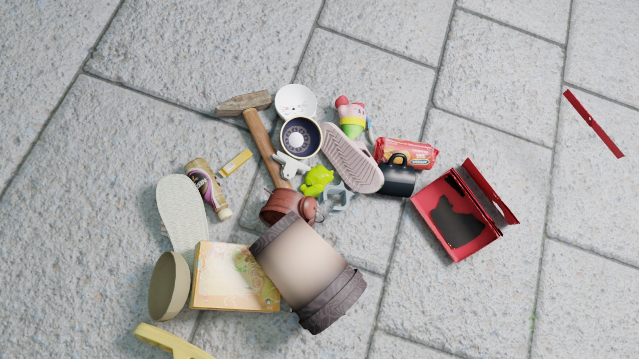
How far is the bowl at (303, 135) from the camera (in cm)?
119.3
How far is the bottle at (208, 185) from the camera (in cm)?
112.7
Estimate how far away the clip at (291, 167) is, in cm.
116.0
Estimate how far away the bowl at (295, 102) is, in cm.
124.8
